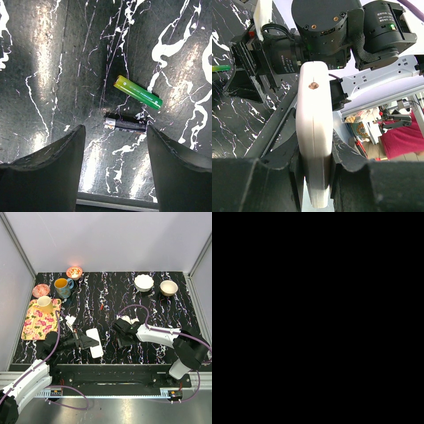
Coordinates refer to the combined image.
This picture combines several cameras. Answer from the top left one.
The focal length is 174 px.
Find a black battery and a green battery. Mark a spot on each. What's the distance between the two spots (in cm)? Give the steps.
Black battery: pixel (126, 124), depth ≈ 16.1 cm
Green battery: pixel (138, 91), depth ≈ 13.9 cm
Difference in the image plane ≈ 3.0 cm
Depth difference = 16.1 - 13.9 = 2.2 cm
Distance = sqrt(difference in the image plane^2 + depth difference^2) = sqrt(3.0^2 + 2.2^2) = 3.7 cm
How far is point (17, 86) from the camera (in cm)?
14.3
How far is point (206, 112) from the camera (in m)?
0.160
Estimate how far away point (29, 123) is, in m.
0.161
